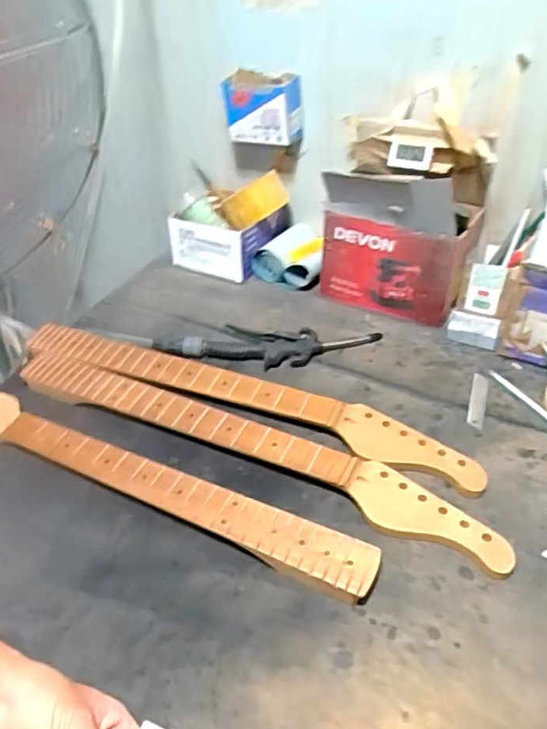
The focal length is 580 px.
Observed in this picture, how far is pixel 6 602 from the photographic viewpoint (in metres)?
0.541

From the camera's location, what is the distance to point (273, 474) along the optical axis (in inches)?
26.27

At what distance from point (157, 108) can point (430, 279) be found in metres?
0.583

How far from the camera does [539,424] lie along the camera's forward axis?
2.336ft

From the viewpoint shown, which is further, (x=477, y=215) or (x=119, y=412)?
(x=477, y=215)

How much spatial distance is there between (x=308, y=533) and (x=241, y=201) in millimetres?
533

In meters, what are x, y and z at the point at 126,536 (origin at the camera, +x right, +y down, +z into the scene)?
(-0.159, 0.187, 0.606)

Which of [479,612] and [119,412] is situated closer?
[479,612]

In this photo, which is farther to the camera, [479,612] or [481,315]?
[481,315]

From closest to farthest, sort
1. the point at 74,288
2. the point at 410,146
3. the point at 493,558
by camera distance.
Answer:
the point at 493,558 < the point at 410,146 < the point at 74,288

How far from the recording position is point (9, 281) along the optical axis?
5.049 ft

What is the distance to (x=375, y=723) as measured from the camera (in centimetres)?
47.7

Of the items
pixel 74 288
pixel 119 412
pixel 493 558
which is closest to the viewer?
pixel 493 558

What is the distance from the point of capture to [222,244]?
92.0 centimetres

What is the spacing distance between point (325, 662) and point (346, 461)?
8.36 inches

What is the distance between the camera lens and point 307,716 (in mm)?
480

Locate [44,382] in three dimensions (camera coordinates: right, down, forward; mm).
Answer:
(-312, 26, 763)

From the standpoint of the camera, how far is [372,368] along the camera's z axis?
0.802 m

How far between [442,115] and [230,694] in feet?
2.327

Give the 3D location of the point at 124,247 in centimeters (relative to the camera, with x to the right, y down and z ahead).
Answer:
(-36.3, -28.1, 139.0)

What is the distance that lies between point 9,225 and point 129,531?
73.1 centimetres

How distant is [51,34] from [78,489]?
29.40 inches

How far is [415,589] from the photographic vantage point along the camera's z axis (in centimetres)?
56.3
